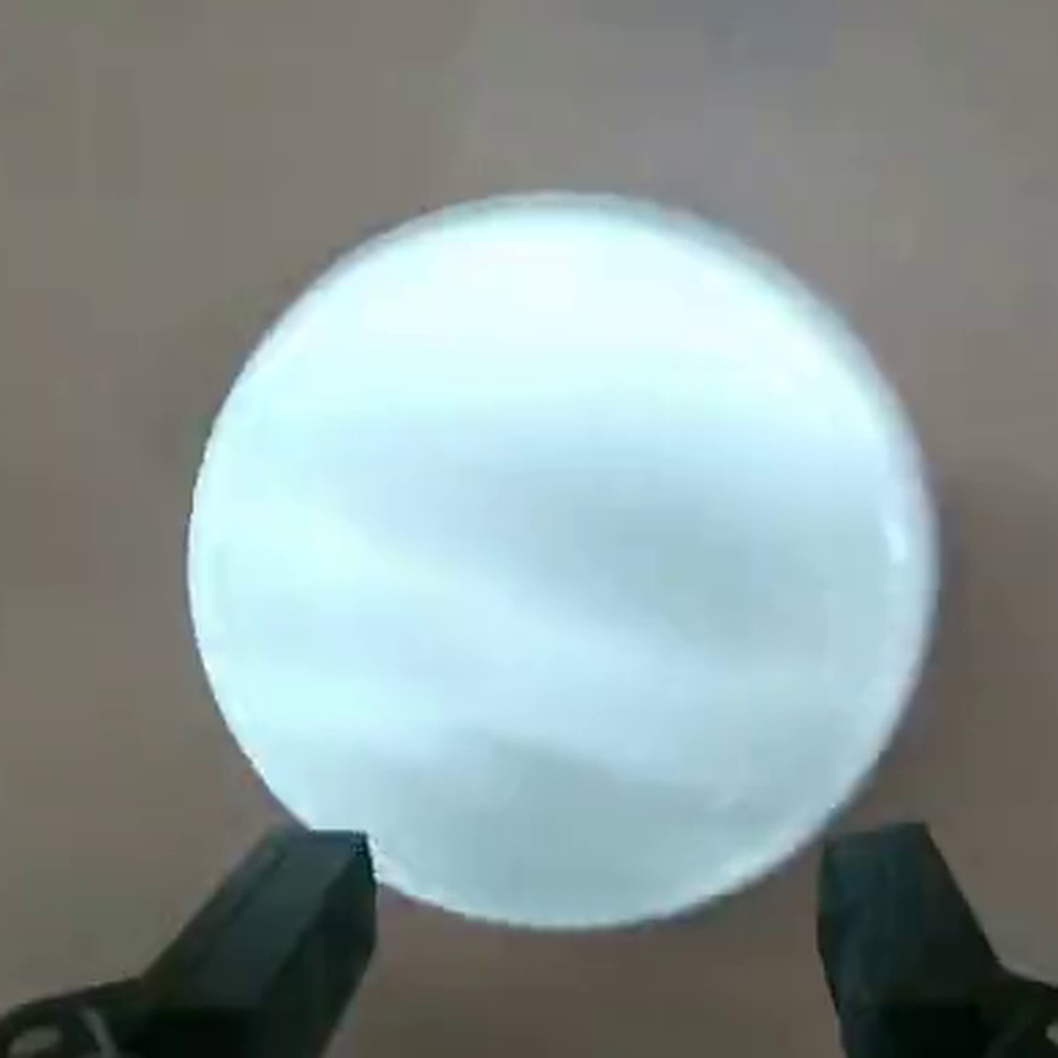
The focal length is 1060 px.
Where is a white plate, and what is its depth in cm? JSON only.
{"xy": [567, 545], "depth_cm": 23.5}
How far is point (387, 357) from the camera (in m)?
0.230
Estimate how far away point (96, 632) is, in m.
0.275
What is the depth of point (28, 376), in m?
0.264
